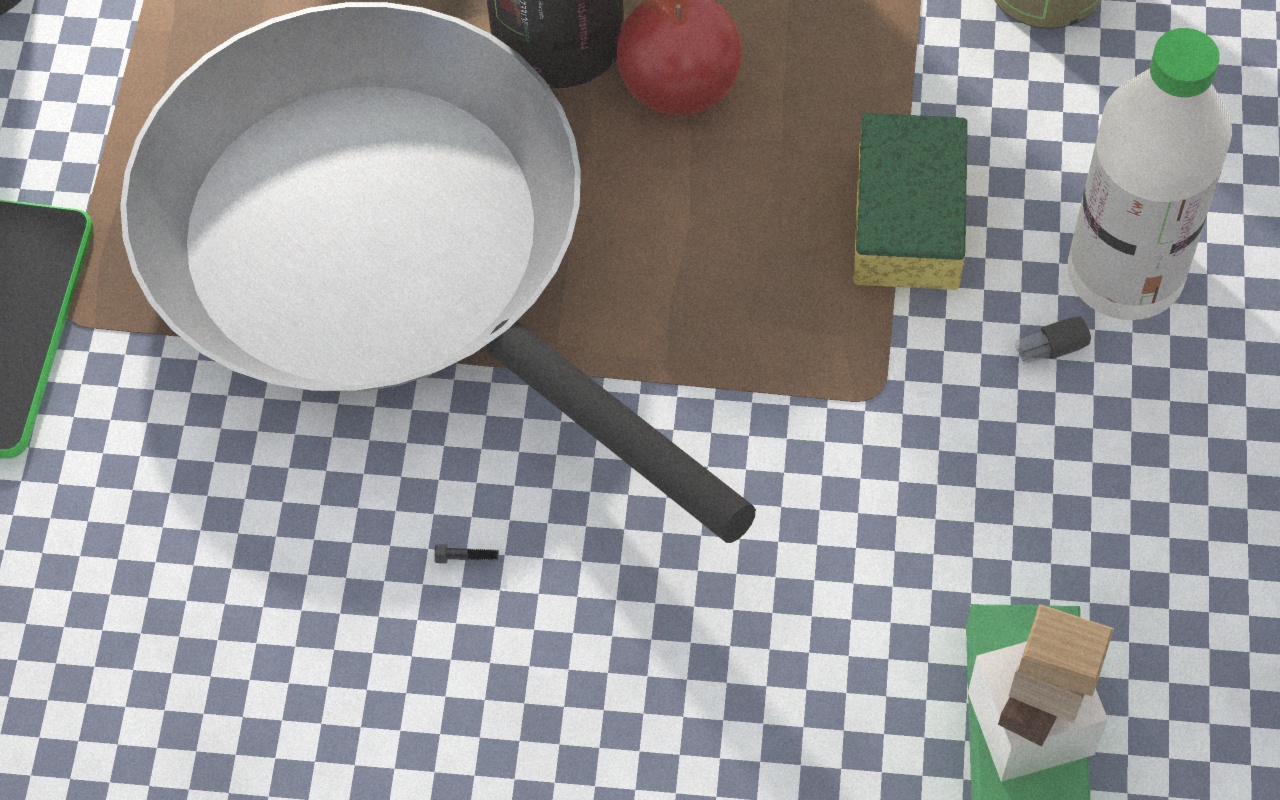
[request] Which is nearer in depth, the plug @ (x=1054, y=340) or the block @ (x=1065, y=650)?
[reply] the block
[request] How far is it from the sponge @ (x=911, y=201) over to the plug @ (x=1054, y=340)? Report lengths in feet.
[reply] 0.3 feet
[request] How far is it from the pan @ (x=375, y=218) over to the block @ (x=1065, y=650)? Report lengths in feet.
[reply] 1.5 feet
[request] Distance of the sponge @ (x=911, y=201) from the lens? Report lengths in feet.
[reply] 4.3 feet
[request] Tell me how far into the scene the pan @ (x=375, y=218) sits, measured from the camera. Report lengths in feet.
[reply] 4.4 feet
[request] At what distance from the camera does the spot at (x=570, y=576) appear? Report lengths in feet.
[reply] 4.1 feet
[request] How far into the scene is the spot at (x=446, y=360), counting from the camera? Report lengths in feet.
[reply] 4.2 feet
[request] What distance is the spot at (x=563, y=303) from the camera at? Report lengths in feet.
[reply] 4.4 feet
